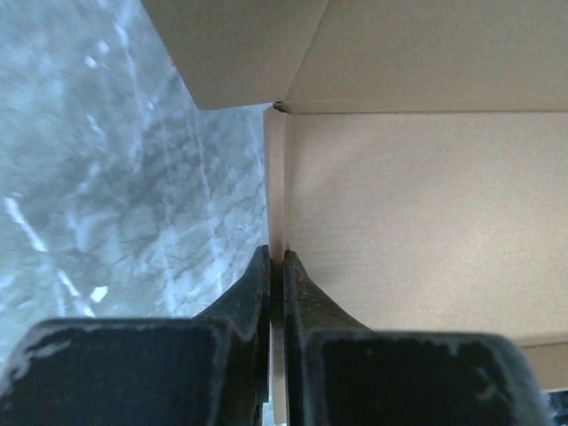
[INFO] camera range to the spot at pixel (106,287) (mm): 184
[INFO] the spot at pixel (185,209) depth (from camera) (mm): 199
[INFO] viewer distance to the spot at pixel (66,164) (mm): 177
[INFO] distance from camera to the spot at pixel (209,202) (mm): 204
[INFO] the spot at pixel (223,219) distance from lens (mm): 207
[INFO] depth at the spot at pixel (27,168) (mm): 171
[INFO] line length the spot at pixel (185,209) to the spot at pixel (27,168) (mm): 80
